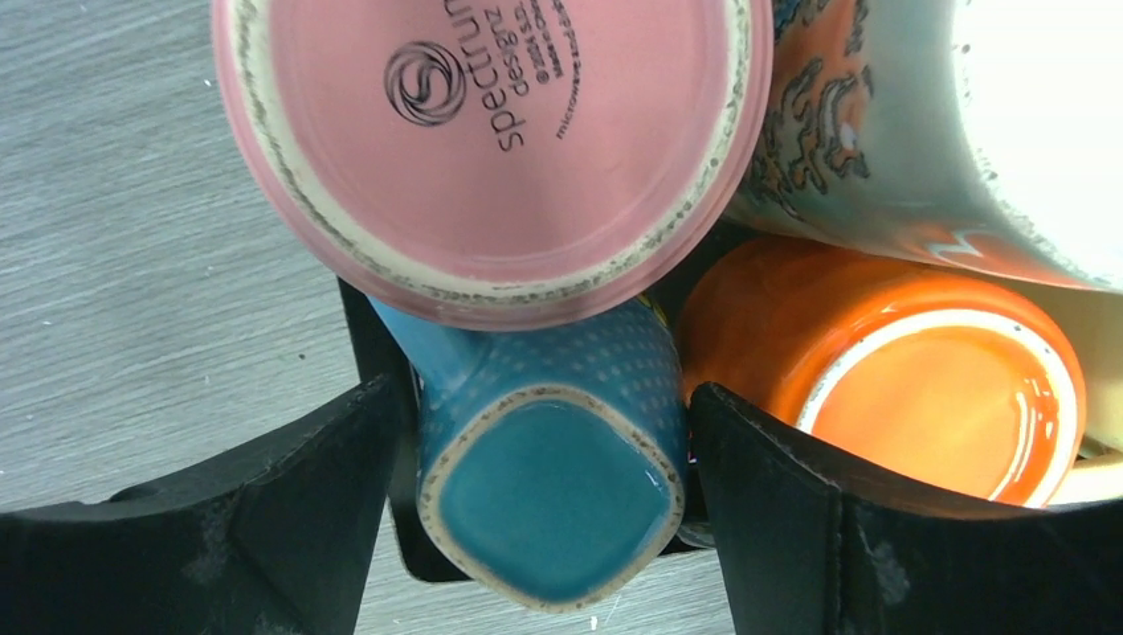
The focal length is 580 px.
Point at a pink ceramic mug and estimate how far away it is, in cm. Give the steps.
Location: (497, 146)
Opposite edges: (249, 165), (746, 165)
Span in pixels = 746 − 249 = 497 px
True span ≈ 7.7 cm
Distance = focal length × true span ÷ span in pixels = 580 × 7.7 ÷ 497 = 9.0 cm
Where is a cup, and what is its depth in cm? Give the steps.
Location: (551, 475)
Opposite edges: (419, 456), (684, 455)
Span in pixels = √((684 − 419)² + (456 − 455)²) = 265 px
True span ≈ 5.6 cm
Distance = focal length × true span ÷ span in pixels = 580 × 5.6 ÷ 265 = 12.3 cm
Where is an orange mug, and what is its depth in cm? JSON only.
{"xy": [890, 353], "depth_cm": 13.1}
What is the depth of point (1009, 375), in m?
0.13
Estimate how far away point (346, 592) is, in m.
0.11
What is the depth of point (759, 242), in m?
0.20
